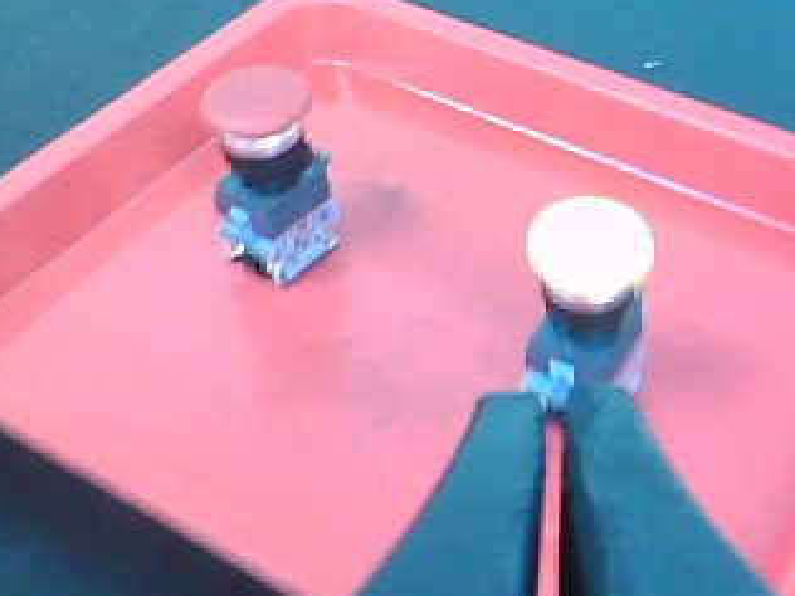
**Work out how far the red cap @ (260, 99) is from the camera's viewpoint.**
43.1 cm

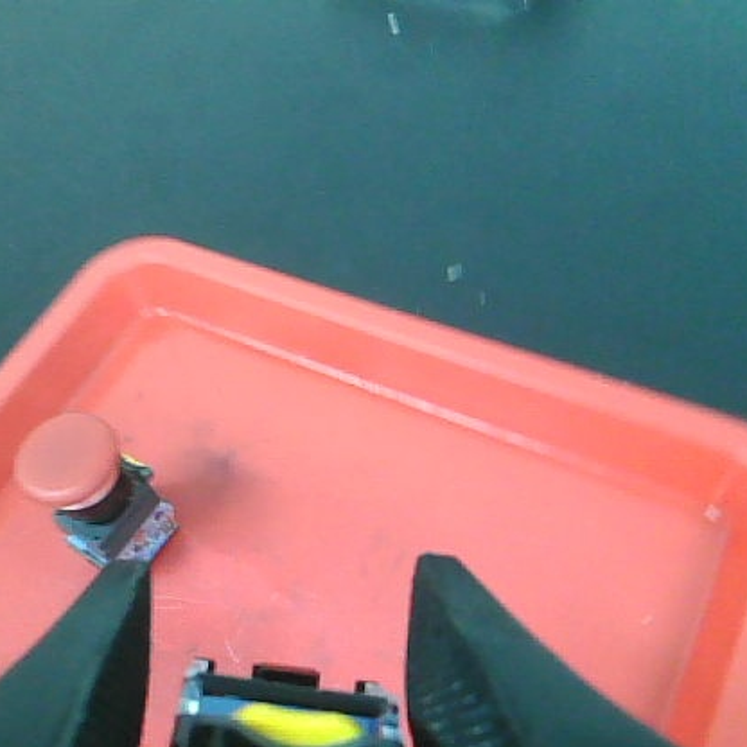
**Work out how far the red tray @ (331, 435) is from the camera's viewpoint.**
39.5 cm

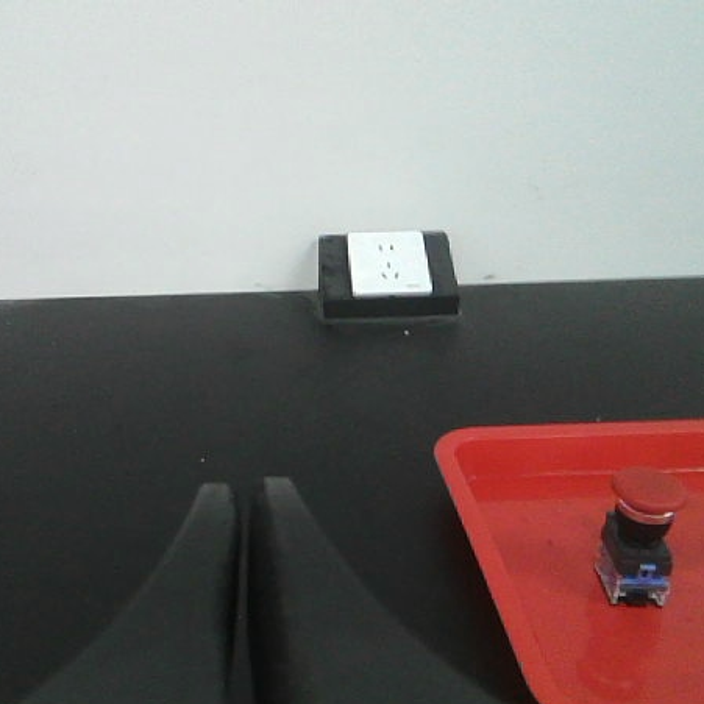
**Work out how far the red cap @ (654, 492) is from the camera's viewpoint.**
42.1 cm

